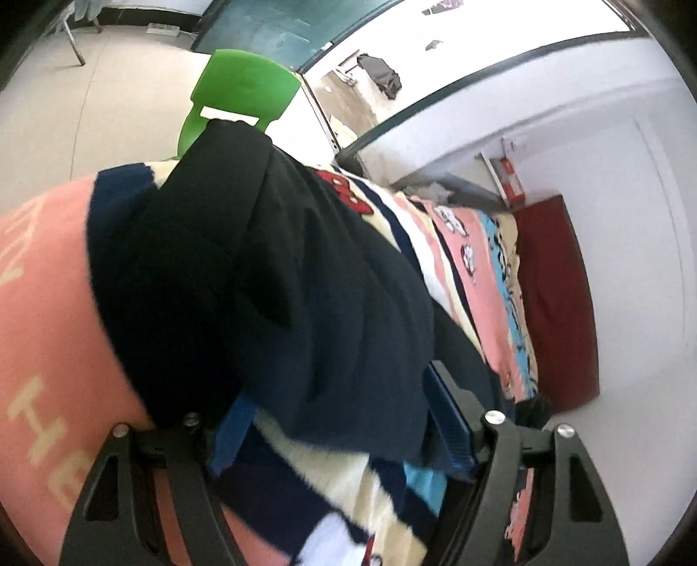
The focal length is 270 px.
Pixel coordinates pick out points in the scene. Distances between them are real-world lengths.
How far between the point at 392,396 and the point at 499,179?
56.35 inches

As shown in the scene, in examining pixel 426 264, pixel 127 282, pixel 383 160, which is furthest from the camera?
pixel 383 160

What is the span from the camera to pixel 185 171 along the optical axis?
3.03 inches

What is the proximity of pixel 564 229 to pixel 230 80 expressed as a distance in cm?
174.5

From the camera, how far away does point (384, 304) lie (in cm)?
14.8

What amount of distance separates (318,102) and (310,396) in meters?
1.821

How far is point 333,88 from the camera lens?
5.436ft

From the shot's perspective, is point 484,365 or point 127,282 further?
point 484,365

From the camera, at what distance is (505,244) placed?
49.90 inches

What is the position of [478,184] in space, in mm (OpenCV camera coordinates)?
(659, -537, 1125)

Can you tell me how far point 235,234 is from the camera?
8.1 cm

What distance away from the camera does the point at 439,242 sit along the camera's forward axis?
0.422m

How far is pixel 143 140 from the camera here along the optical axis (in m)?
0.472

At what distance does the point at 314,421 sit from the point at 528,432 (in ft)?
0.271

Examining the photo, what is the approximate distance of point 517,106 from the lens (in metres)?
0.717

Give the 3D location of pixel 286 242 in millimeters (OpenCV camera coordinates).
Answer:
(-21, -18, 92)

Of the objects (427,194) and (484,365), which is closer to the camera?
(484,365)

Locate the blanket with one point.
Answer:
(39, 305)

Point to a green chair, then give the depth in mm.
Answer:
(235,96), 431 mm
